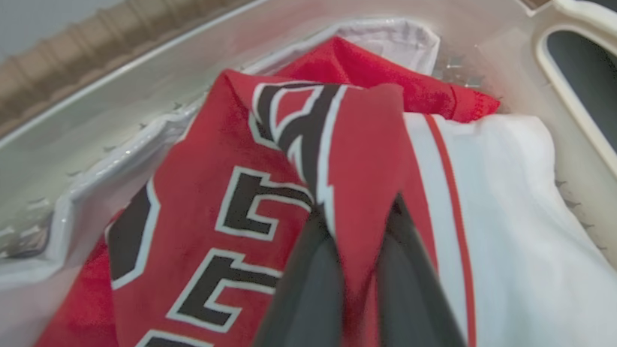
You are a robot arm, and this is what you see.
does the spot at x=417, y=5 sit further than 7 cm away from the lens
Write 1 for yes and 0 for no. 1
Depth of the spot at x=100, y=105 from the viewer? 10.6 cm.
Please report the distance between the lens and the spot at x=399, y=33. 14.7 cm.
Estimate the camera's range to the spot at x=425, y=32. 14.7 cm.
Estimate, in the real 3D scene, the distance from the spot at x=452, y=94 to the spot at x=417, y=5. 3.9 cm.
Distance, the spot at x=399, y=33 to the spot at x=137, y=95? 10.1 cm.
What is the distance between the camera and the spot at x=174, y=66? 11.2 cm.
